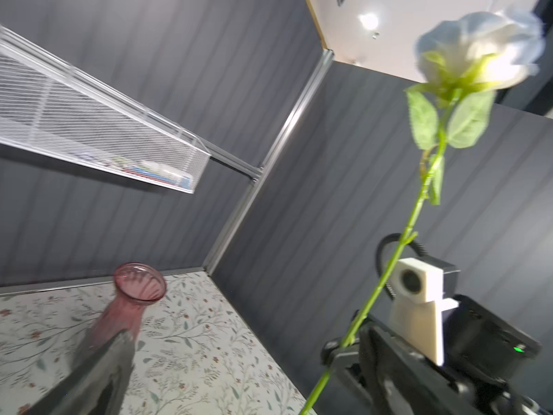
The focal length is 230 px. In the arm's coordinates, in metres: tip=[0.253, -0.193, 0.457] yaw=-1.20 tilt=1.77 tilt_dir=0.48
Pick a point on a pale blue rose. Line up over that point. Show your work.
Pale blue rose: at (502, 38)
Spot straight below the gripper: below the image
Gap right in the image ≈ 0.081 m
Gap up in the image ≈ 0.092 m
Image right, in the arm's axes = (cos(yaw), sin(yaw)) = (cos(-1.20), sin(-1.20)) = (0.362, -0.932)
Image up, in the arm's axes = (-sin(yaw), cos(yaw)) = (0.932, 0.362)
Move = gap right × image right + gap up × image up = 0.081 × (0.362, -0.932) + 0.092 × (0.932, 0.362) = (0.115, -0.042) m
Target = tip + move = (0.253, -0.193) + (0.115, -0.042) = (0.368, -0.235) m
Length of the move = √(0.115² + (-0.042)²) = 0.122 m
Lined up before moving (within 0.02 m)? 0.122 ≥ 0.02, so no
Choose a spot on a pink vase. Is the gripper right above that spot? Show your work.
Pink vase: at (140, 284)
Spot straight below the gripper: below the image
Gap right in the image ≈ -0.092 m
Gap up in the image ≈ 0.329 m
Image right, in the arm's axes = (cos(yaw), sin(yaw)) = (cos(-1.20), sin(-1.20)) = (0.362, -0.932)
Image up, in the arm's axes = (-sin(yaw), cos(yaw)) = (0.932, 0.362)
Move = gap right × image right + gap up × image up = -0.092 × (0.362, -0.932) + 0.329 × (0.932, 0.362) = (0.273, 0.205) m
Target = tip + move = (0.253, -0.193) + (0.273, 0.205) = (0.526, 0.012) m
Length of the move = √(0.273² + 0.205²) = 0.341 m
Lined up (within 0.02 m)? 0.341 ≥ 0.02, so no
